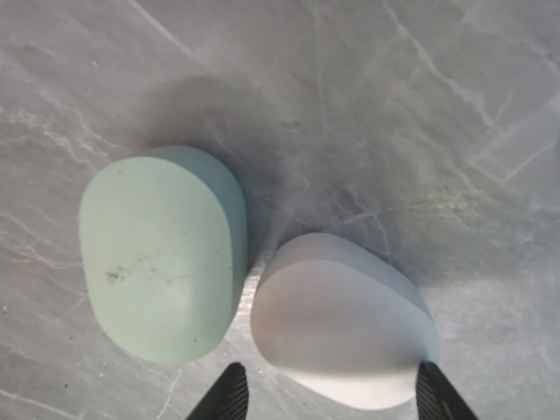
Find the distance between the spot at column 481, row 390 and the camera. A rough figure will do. 12 centimetres
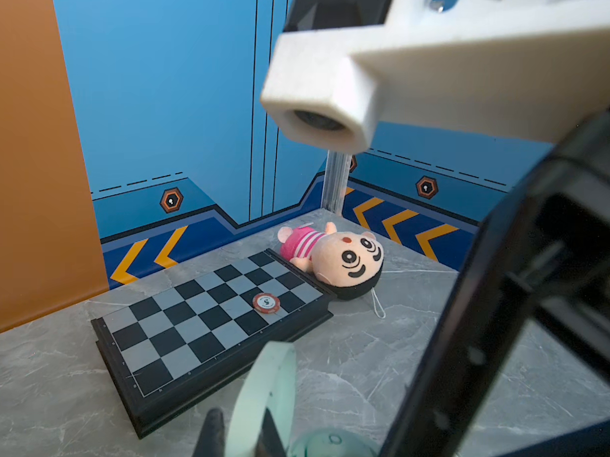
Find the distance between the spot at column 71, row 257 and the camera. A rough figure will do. 46 centimetres
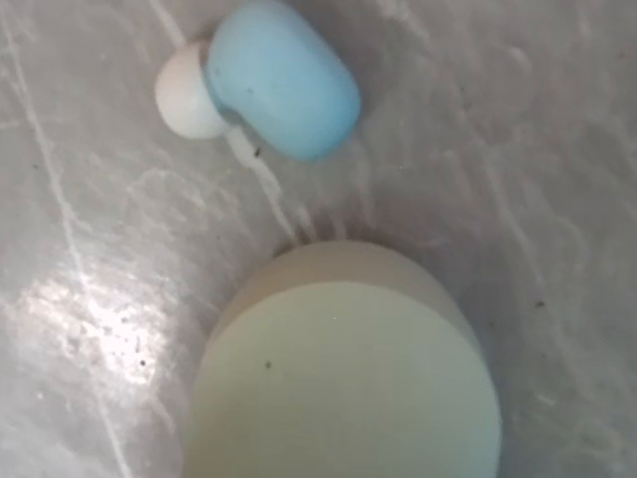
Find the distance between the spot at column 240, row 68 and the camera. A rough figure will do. 8 centimetres
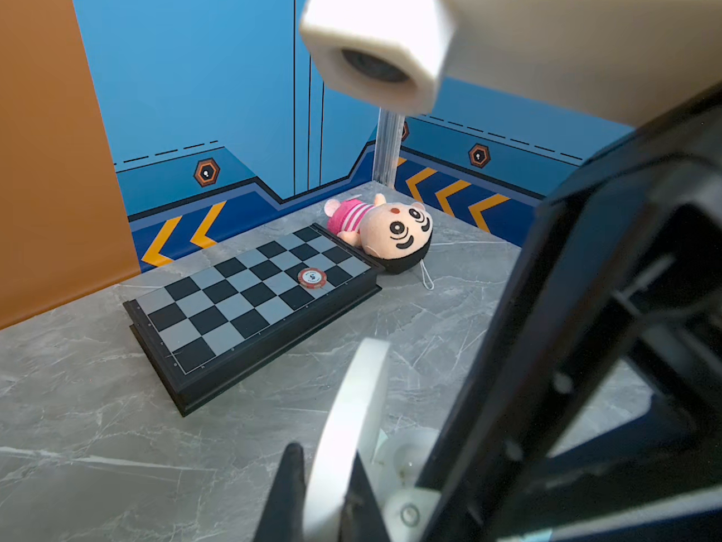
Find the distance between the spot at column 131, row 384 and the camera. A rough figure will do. 40 centimetres
